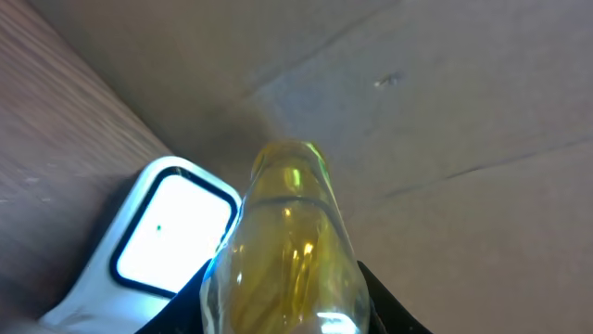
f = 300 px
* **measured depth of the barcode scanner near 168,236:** 0.210 m
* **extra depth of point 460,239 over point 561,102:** 0.092 m
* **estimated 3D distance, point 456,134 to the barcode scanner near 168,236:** 0.223 m
